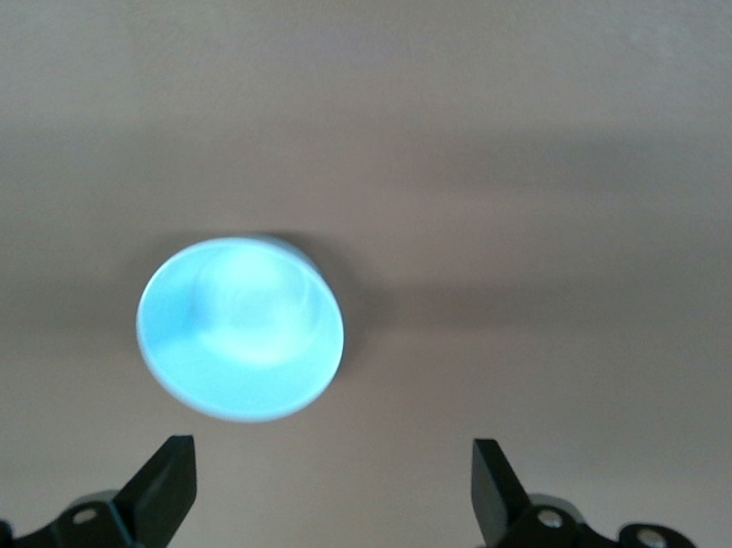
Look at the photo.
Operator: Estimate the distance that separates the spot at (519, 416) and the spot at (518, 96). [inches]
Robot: 9.0 inches
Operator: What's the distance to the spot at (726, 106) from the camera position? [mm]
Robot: 273 millimetres
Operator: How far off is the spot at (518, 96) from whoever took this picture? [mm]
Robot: 269 millimetres
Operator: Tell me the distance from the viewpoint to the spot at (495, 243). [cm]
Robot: 30.3 centimetres
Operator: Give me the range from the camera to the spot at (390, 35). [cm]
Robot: 25.7 centimetres
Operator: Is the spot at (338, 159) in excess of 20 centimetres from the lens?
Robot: yes
